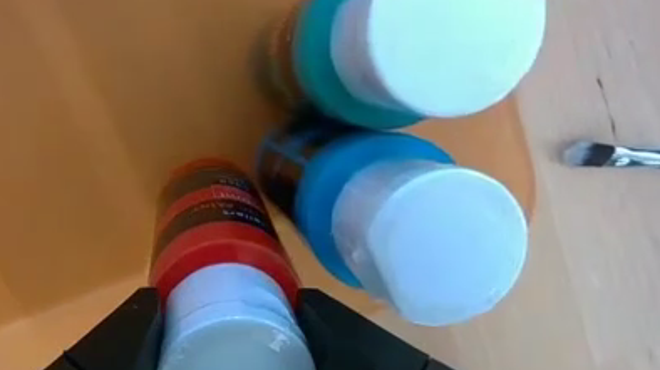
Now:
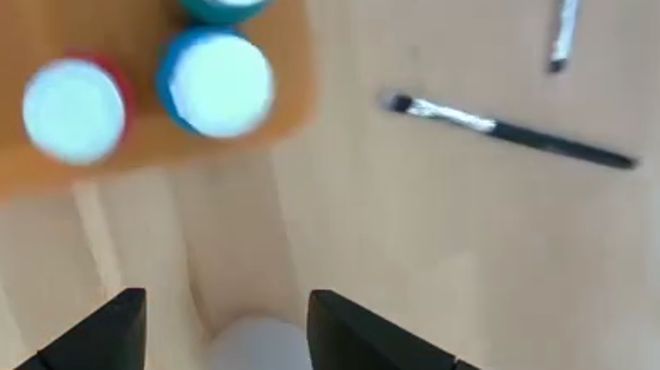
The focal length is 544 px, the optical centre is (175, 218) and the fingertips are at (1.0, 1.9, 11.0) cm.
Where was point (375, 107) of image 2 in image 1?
[556, 164]
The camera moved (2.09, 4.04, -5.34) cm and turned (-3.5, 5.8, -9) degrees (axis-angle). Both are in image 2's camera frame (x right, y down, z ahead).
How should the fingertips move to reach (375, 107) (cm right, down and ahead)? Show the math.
Match in image 1: (556, 164)
Lens distortion: small
With the camera's turn undone = (556, 164) rotated by (3.5, -5.8, 9) degrees = (487, 188)
Shift in x = 487 - 375 = 112 px
Pixels from centre = 487 - 175 = 312 px
Depth = (focal length · move right - pixels from centre · move ahead) / shift = (544 · 2.09 - 312 · (-5.34)) / 112 = (1136.96 - (-1666.08)) / 112 = 2803.04 / 112 = 25.0 cm
Right of the camera = (x - centre x) · depth / focal length = (375 - 175) · 25.0 / 544 = 9.2 cm
Down from the camera = (y - centre y) · depth / focal length = (107 - 218) · 25.0 / 544 = -5.1 cm
From the fingertips = (right, down, depth) - fingertips = (9.2, -5.1, 25.0) - (1.0, 1.9, 11.0) = (8.2, -7.0, 14.0) cm
Would the fingertips close on that exact spot? no
